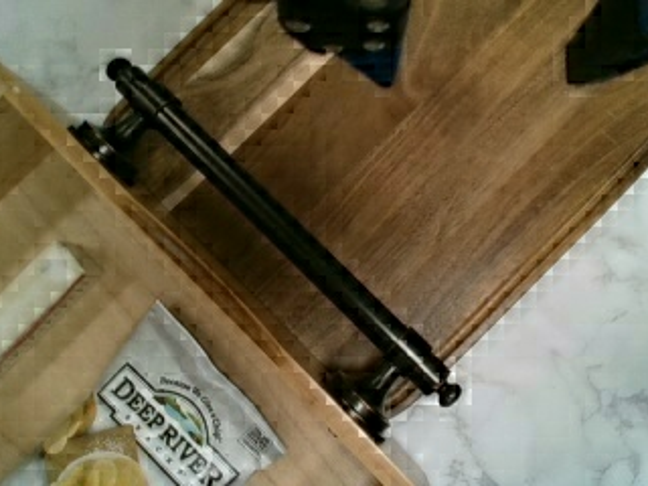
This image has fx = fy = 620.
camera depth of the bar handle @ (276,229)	38cm
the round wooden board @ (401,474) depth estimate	round wooden board not visible
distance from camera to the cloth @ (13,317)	can't see any cloth
